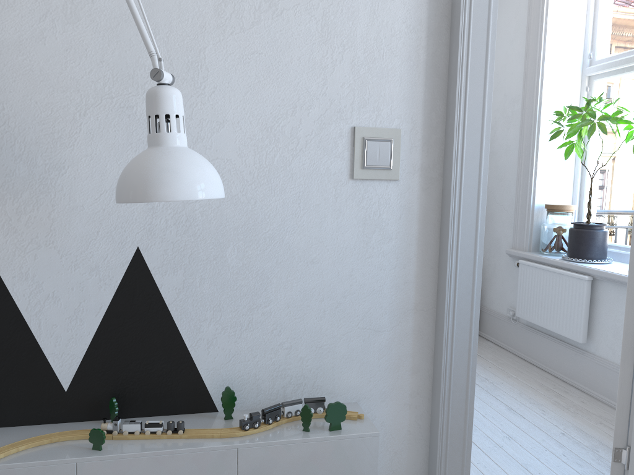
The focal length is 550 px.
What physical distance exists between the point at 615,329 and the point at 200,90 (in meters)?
2.75

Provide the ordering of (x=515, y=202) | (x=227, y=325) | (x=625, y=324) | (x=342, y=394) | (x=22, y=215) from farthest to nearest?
(x=515, y=202) → (x=625, y=324) → (x=342, y=394) → (x=227, y=325) → (x=22, y=215)

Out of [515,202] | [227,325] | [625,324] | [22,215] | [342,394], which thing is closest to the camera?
[22,215]

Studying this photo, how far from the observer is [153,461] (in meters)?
1.16

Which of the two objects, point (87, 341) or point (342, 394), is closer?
point (87, 341)

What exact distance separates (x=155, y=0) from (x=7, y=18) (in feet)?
1.01

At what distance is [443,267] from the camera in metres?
1.42

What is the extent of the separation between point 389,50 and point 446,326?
2.34 feet

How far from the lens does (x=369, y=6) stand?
1.33 metres

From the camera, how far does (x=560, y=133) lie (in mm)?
3493

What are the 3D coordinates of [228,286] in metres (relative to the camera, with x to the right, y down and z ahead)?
(-0.21, 0.11, 1.33)

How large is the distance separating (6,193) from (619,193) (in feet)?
11.4

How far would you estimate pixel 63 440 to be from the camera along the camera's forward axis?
3.90 ft

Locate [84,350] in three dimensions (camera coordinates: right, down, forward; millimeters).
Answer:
(-537, 252, 1267)

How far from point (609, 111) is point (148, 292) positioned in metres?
3.37

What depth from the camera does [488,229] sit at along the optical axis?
14.1ft

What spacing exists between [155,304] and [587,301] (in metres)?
2.71

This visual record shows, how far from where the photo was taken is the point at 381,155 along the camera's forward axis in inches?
53.7

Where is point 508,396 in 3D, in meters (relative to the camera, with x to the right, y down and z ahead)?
(1.09, 0.88, 3.14)

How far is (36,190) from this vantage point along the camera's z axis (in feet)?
3.95

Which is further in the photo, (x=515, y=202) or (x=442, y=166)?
(x=515, y=202)

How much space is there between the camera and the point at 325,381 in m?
1.41

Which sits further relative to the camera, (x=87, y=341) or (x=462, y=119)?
(x=462, y=119)
